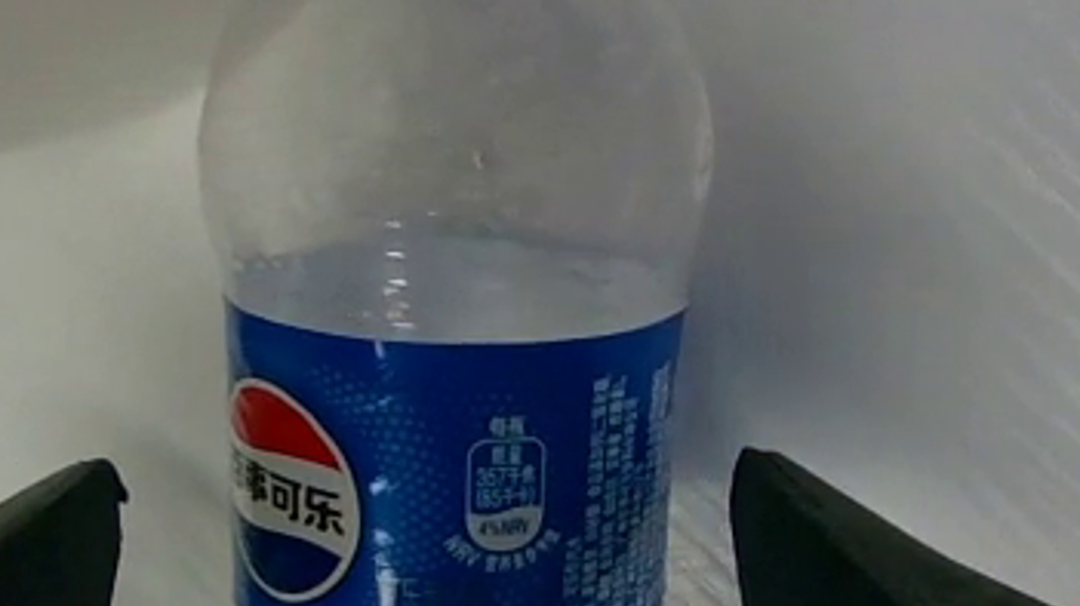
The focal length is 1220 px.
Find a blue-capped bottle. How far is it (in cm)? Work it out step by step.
Location: (456, 146)
Edge pixels: (229, 306), (684, 306)
Apparent span = 684 − 229 = 455 px
Physical span ≈ 5.3 cm
Distance from the camera = focal length × physical span ÷ apparent span = 1220 × 5.3 ÷ 455 = 14.2 cm
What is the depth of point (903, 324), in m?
0.16
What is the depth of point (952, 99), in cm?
15.0
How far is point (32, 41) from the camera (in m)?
0.20
